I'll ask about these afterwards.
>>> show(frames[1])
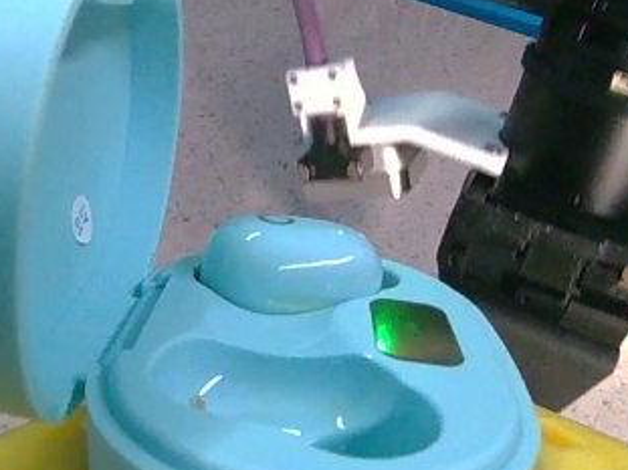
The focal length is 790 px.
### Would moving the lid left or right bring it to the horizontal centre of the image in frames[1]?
Right.

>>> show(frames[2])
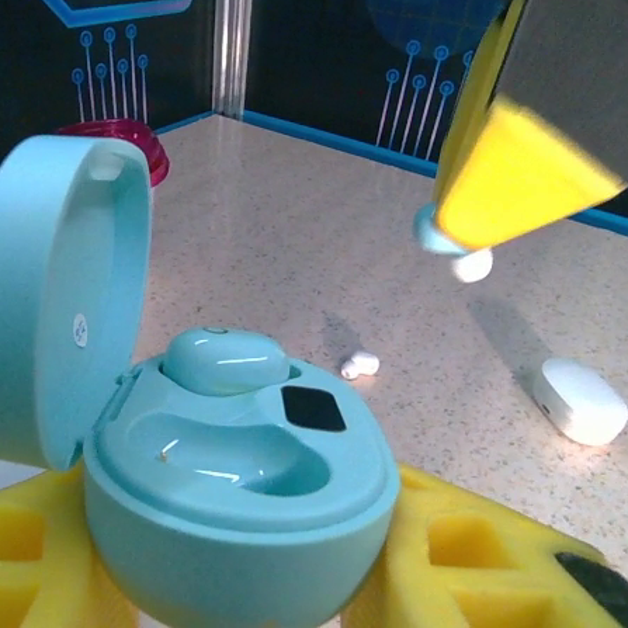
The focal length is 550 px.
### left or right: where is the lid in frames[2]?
Left.

